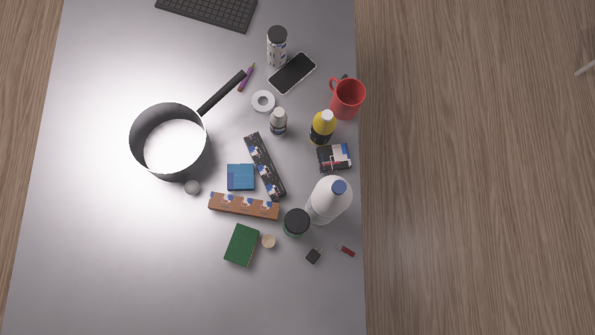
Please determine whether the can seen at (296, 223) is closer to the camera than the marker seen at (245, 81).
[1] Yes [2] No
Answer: [1] Yes
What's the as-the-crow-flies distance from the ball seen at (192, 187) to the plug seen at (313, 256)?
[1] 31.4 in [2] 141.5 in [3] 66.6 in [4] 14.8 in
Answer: [4] 14.8 in
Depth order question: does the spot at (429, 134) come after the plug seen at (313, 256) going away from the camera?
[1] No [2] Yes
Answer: [2] Yes
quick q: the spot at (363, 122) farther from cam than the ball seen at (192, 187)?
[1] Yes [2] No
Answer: [1] Yes
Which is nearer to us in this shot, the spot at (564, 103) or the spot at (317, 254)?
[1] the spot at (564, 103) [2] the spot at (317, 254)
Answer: [2] the spot at (317, 254)
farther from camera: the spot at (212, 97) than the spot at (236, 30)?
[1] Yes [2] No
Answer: [2] No
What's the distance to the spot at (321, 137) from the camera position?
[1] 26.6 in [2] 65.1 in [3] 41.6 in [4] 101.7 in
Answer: [3] 41.6 in
